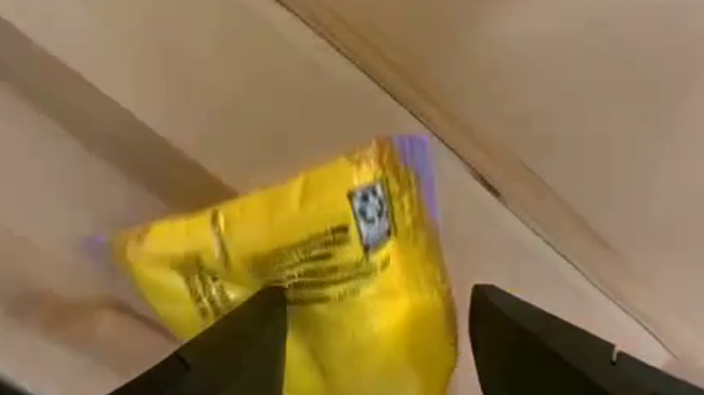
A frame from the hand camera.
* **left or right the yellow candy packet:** left
